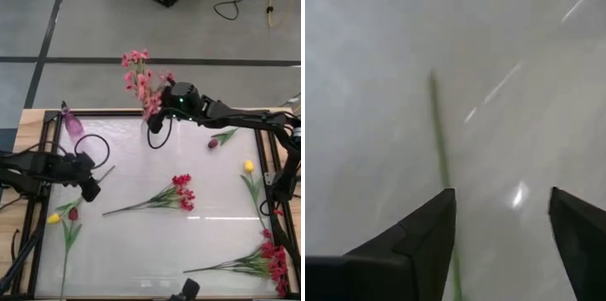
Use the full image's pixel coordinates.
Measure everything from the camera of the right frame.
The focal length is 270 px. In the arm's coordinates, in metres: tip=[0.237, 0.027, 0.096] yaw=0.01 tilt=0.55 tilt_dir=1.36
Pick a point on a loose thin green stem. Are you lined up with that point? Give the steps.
Loose thin green stem: pixel (441, 159)
Spot straight below the gripper: (474, 202)
Offset right in the image ~ -0.027 m
Offset up in the image ~ 0.034 m
Image right, in the arm's axes = (cos(yaw), sin(yaw)) = (cos(0.01), sin(0.01)) = (1.000, 0.010)
Image up, in the arm's axes = (-sin(yaw), cos(yaw)) = (-0.010, 1.000)
Move = offset right * image right + offset up * image up = -0.027 * (1.000, 0.010) + 0.034 * (-0.010, 1.000) = (-0.027, 0.034) m
New position = tip + move = (0.237, 0.027) + (-0.027, 0.034) = (0.210, 0.061) m
Distance to move = sqrt((-0.027)**2 + 0.034**2) = 0.043 m
Lined up (within 0.02 m)? 0.043 >= 0.02, so no
